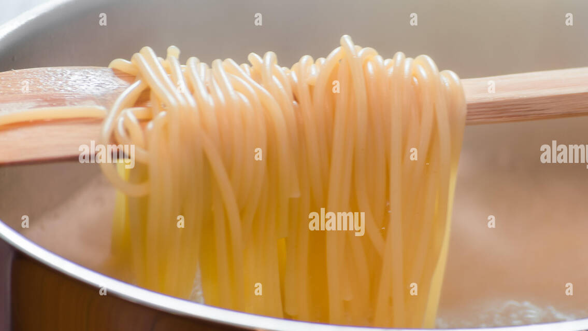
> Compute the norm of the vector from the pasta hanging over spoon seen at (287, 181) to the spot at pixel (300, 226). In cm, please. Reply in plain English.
My estimate is 1.7 cm.
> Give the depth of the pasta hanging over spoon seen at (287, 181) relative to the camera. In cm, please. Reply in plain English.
It's roughly 30.7 cm from the lens.
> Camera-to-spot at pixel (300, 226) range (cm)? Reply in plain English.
It's about 31.7 cm away.
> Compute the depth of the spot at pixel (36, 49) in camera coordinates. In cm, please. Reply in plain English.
I'd estimate 33.3 cm.
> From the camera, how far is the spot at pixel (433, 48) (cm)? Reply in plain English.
39.5 cm, roughly.
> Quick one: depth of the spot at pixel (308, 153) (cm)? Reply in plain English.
That's 31.1 cm.
